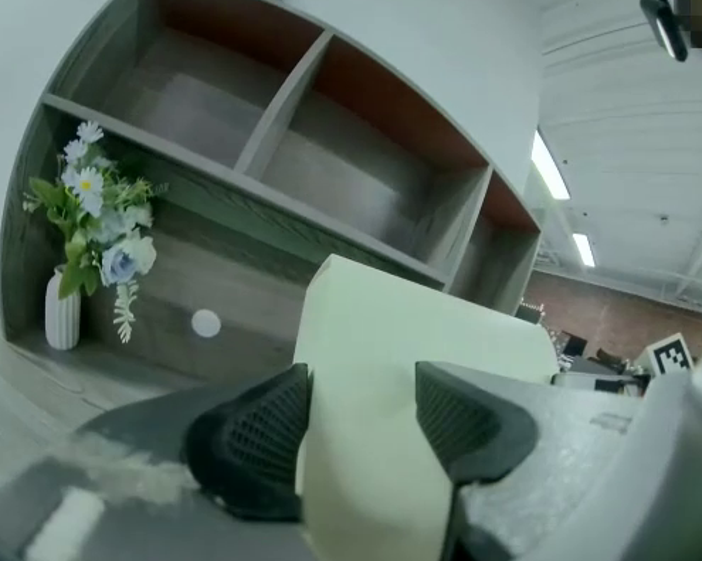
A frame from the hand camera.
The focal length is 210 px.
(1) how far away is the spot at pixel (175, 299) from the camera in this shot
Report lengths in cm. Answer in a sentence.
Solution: The spot at pixel (175, 299) sits 29.0 centimeters from the camera.
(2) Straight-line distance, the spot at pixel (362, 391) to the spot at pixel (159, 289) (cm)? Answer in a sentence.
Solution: Between the spot at pixel (362, 391) and the spot at pixel (159, 289), the distance is 35.7 centimeters.
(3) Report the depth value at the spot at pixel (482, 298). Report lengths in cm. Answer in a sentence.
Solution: Judging by eye, the spot at pixel (482, 298) is 48.9 centimeters from the camera.
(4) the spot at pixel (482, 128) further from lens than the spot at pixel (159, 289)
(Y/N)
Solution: Y
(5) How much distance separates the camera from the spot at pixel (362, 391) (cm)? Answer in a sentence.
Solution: The estimated depth of the spot at pixel (362, 391) from the camera is 9.9 centimeters.
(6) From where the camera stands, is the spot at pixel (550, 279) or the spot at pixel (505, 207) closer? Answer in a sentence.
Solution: In the depth comparison of the spot at pixel (550, 279) and the spot at pixel (505, 207), the closer one is the spot at pixel (505, 207).
